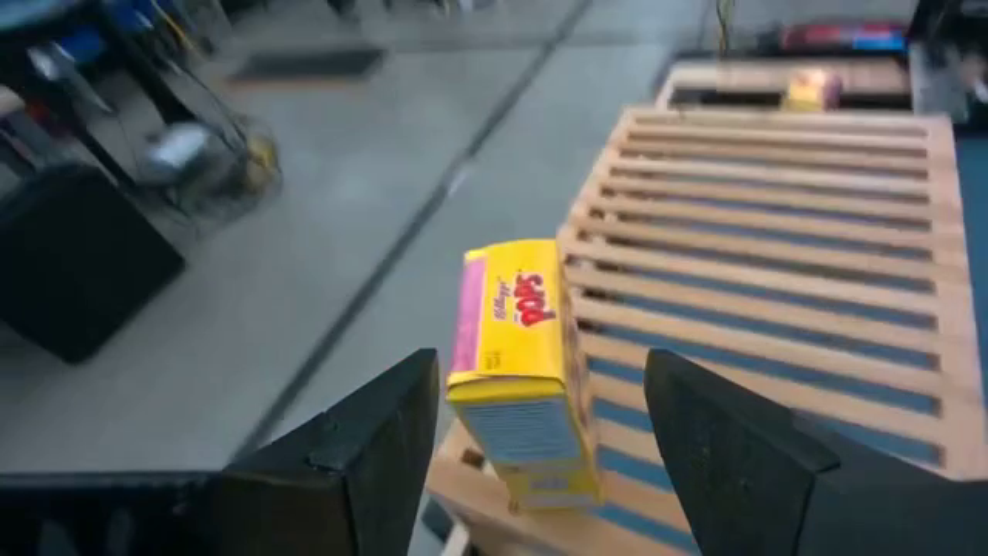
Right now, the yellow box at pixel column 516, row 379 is 61 millimeters from the gripper tips.
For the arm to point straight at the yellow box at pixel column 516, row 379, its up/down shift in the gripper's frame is 33 millimeters down.
